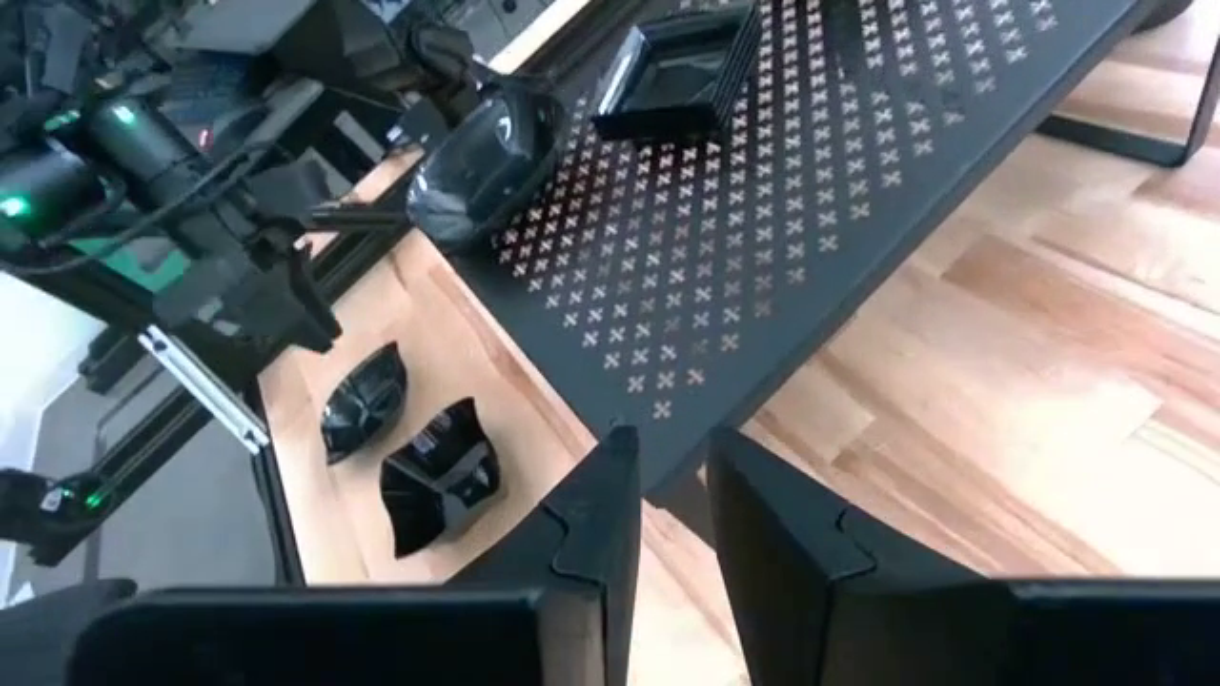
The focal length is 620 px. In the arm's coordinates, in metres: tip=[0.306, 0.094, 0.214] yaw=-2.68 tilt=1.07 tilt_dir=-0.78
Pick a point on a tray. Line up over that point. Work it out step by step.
Tray: pixel (671, 80)
Going straight down, the gripper lands at: (911, 646)
Gap right in the image ≈ -0.020 m
Gap up in the image ≈ 0.211 m
Image right, in the arm's axes = (cos(yaw), sin(yaw)) = (cos(-2.68), sin(-2.68)) = (-0.895, -0.445)
Image up, in the arm's axes = (-sin(yaw), cos(yaw)) = (0.445, -0.895)
Move = gap right × image right + gap up × image up = -0.020 × (-0.895, -0.445) + 0.211 × (0.445, -0.895) = (0.112, -0.180) m
New position = tip + move = (0.306, 0.094) + (0.112, -0.180) = (0.418, -0.086) m
Length of the move = √(0.112² + (-0.180)²) = 0.212 m
Lined up to begin with (within 0.02 m)? 0.212 ≥ 0.02, so no
